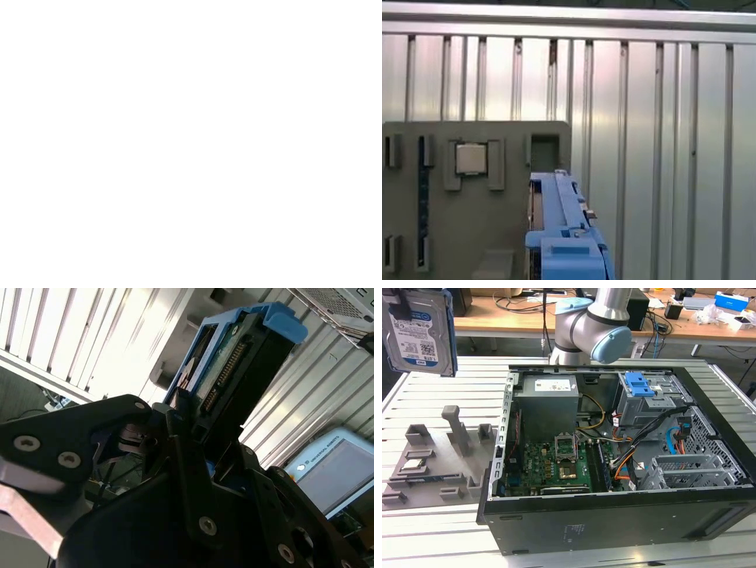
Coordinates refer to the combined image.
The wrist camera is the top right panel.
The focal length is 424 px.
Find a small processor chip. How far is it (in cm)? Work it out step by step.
Pixel: (471, 157)
Endpoints: (471, 143), (471, 175)
Apparent size = 175 - 143 = 32 px
Real size ≈ 3.4 cm
Distance = focal length · real size / apparent size = 424 · 3.4 / 32 = 45.0 cm
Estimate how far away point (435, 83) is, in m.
0.474
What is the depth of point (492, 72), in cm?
47.4
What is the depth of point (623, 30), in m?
0.475
